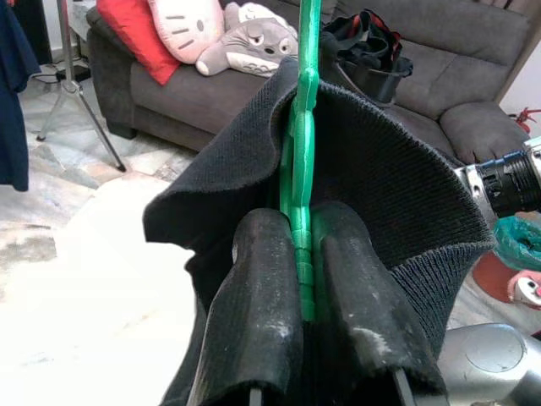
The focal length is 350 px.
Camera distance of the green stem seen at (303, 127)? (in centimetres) Looks like 9.2cm.
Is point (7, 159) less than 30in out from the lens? No.
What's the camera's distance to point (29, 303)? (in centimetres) 90.5cm.
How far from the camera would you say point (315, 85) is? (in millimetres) Point (315, 85) sits about 91mm away.
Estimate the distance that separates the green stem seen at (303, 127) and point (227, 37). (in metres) The distance is about 1.505m.
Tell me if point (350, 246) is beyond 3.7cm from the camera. Yes.
